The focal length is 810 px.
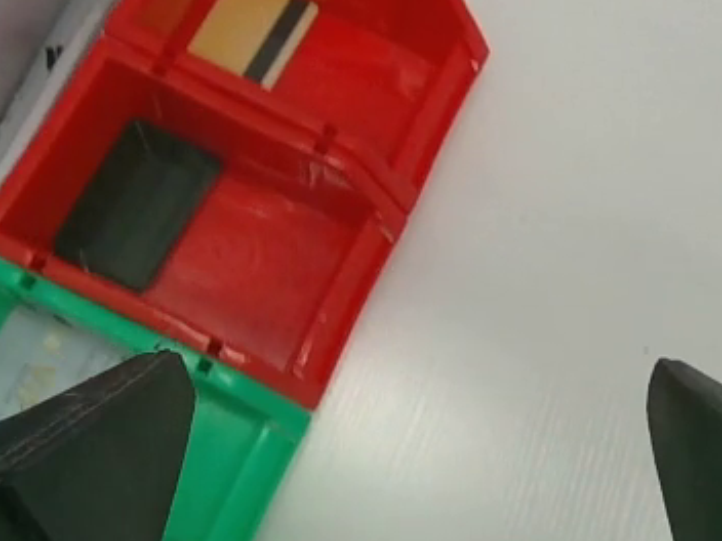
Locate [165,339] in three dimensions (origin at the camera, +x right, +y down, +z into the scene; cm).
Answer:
(-9.0, 3.1, 37.9)

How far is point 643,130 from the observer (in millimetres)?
515

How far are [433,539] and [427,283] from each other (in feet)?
0.48

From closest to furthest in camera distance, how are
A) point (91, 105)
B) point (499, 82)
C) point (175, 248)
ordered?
point (91, 105) → point (175, 248) → point (499, 82)

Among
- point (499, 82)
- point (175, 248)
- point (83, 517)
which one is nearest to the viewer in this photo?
point (83, 517)

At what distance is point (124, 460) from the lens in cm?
12.3

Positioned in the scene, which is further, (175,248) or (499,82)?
(499,82)

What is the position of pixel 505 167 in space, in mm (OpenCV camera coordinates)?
(91, -66, 501)

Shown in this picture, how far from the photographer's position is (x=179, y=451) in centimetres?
14.8

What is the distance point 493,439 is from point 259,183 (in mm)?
202

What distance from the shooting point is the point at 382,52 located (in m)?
0.50

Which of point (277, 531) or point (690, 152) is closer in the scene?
point (277, 531)

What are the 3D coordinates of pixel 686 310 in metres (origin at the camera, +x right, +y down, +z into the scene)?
(0.205, 0.025, 0.490)

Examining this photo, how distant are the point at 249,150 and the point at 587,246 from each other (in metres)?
0.21

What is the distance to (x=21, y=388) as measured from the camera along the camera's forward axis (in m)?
0.44

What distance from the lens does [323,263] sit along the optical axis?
18.55 inches

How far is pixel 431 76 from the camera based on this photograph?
499mm

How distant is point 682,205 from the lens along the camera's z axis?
0.51 metres

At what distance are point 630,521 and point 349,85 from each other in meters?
0.31

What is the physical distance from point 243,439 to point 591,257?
236mm

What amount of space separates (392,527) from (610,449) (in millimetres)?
137

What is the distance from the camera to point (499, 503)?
0.46m

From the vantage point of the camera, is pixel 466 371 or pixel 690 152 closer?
pixel 466 371
